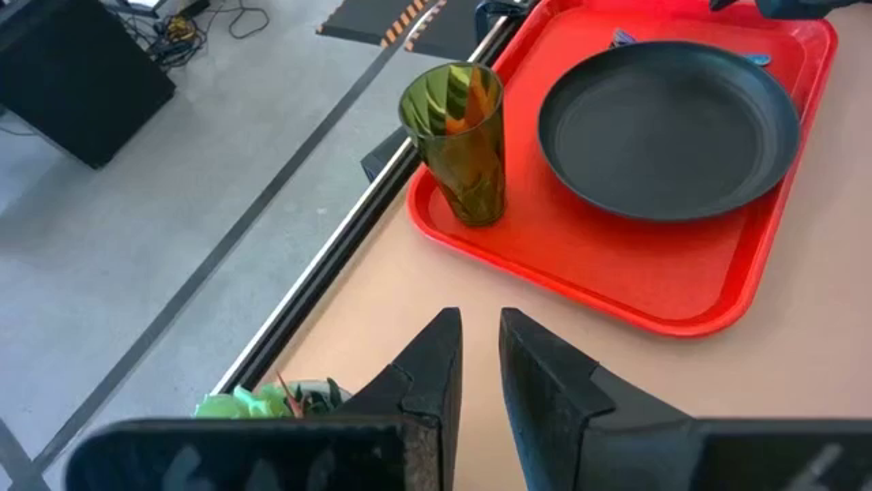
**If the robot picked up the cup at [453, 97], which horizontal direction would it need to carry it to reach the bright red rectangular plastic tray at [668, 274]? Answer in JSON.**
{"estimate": "right"}

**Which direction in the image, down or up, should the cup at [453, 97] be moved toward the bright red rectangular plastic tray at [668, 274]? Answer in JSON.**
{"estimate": "down"}

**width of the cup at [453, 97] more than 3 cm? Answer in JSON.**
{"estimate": true}

